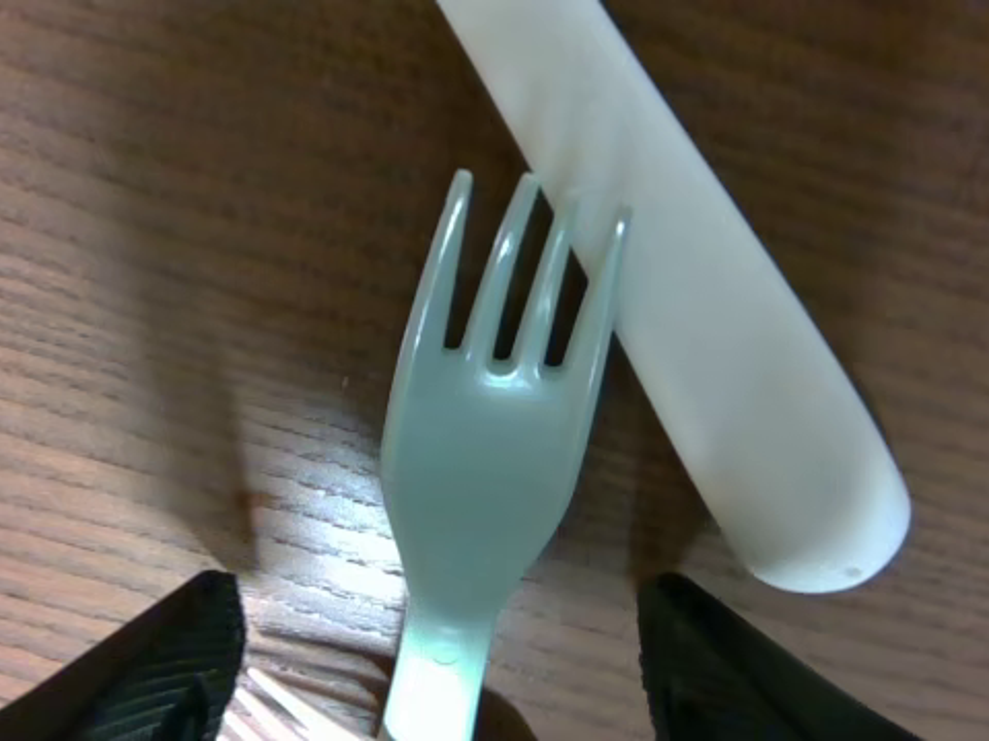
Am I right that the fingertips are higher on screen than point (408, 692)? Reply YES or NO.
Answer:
YES
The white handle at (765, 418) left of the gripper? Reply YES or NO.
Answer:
NO
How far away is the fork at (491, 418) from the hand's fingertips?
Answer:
3.2 centimeters
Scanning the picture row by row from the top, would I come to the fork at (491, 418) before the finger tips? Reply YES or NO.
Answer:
YES
